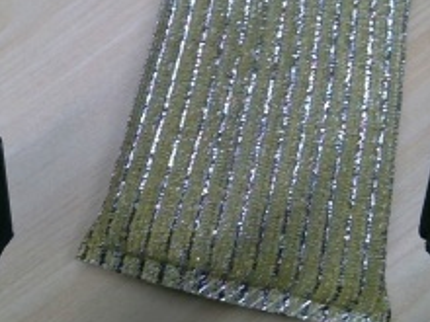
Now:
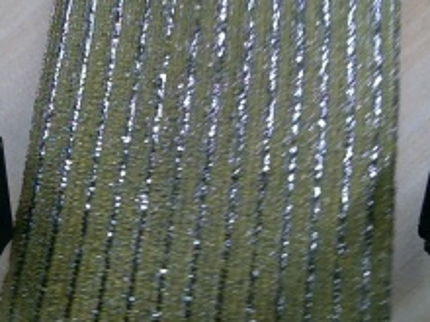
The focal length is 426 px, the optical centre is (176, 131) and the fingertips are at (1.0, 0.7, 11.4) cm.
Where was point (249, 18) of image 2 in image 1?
[297, 39]
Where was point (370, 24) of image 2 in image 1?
[383, 52]
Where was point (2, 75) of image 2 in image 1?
[113, 69]
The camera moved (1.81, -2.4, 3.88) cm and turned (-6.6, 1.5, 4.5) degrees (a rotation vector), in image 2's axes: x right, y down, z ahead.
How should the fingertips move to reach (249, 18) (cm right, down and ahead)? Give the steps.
Same point in image 1: (297, 39)
Lens distortion: small
Without the rotation = (297, 39) rotated by (6.6, -1.5, -4.5) degrees = (279, -22)
Disparity in y = -22 - 18 = -40 px
Pixels from centre = -22 - 131 = -153 px
Depth = (focal length × move down - pixels from centre × move ahead) / disparity = (426 × (-2.4) - (-153) × 3.88) / (-40) = (-1022.4 - (-593.64)) / (-40) = -428.76 / (-40) = 10.7 cm
Right of the camera = (x - centre x) × depth / focal length = (249 - 176) × 10.7 / 426 = 1.8 cm
Down from the camera = (y - centre y) × depth / focal length = (18 - 131) × 10.7 / 426 = -2.8 cm
Offset = (right, down, depth) - fingertips = (1.8, -2.8, 10.7) - (1.0, 0.7, 11.4) = (0.8, -3.5, -0.7) cm
Between the fingers? no
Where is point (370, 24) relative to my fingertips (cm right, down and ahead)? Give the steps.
Same point in image 1: (383, 52)
Lens distortion: small
Without the rotation = (383, 52) rotated by (6.6, -1.5, -4.5) degrees = (367, -15)
Disparity in y = -15 - 24 = -39 px
Pixels from centre = -15 - 131 = -146 px
Depth = (focal length × move down - pixels from centre × move ahead) / disparity = (426 × (-2.4) - (-146) × 3.88) / (-39) = (-1022.4 - (-566.48)) / (-39) = -455.92 / (-39) = 11.7 cm
Right of the camera = (x - centre x) × depth / focal length = (370 - 176) × 11.7 / 426 = 5.3 cm
Down from the camera = (y - centre y) × depth / focal length = (24 - 131) × 11.7 / 426 = -2.9 cm
Offset = (right, down, depth) - fingertips = (5.3, -2.9, 11.7) - (1.0, 0.7, 11.4) = (4.3, -3.6, 0.3) cm
Between the fingers? no
